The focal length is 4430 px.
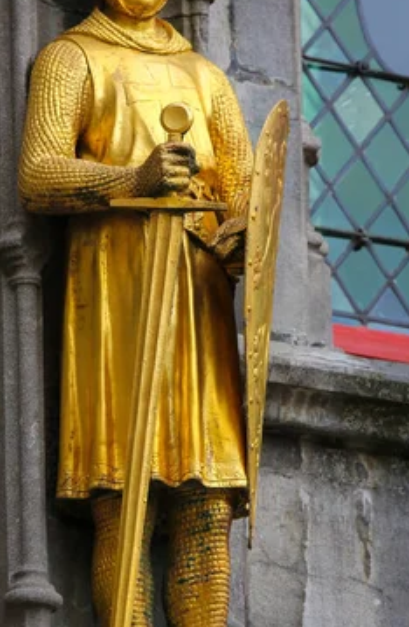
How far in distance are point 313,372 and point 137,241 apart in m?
1.10

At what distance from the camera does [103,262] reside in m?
12.2

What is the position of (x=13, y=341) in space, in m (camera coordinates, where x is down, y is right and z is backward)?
(0.08, -0.53, -12.29)

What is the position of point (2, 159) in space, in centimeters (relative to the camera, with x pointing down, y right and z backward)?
(-43, -57, -1247)

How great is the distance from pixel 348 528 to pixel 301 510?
0.16 meters

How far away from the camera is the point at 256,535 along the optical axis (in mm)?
12937

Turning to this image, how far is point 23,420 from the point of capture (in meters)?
12.2

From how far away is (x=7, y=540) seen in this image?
1210 centimetres

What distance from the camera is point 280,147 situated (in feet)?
40.1

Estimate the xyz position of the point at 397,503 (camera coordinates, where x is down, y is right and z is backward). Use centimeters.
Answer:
(57, 58, -1322)

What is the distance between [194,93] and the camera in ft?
40.9

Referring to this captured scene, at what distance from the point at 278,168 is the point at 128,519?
3.63 ft

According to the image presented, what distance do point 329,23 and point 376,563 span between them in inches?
74.0

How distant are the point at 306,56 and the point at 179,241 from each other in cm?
200

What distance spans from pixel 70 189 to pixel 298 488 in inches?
56.6

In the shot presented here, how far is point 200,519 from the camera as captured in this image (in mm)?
12076

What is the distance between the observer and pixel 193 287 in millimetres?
12203

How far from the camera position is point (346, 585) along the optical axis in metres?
13.1
